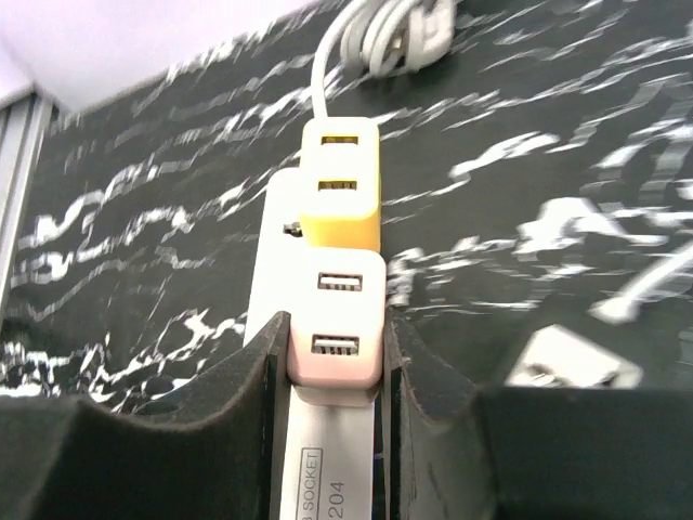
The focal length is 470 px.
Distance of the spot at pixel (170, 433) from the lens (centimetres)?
Roughly 5 centimetres.
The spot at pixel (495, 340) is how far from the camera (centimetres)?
Roughly 21 centimetres.
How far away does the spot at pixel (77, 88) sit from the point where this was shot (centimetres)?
Roughly 45 centimetres.
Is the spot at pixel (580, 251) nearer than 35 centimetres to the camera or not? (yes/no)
Yes.
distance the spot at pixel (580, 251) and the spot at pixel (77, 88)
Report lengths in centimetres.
Roughly 46 centimetres.
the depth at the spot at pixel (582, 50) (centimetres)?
Roughly 26 centimetres.
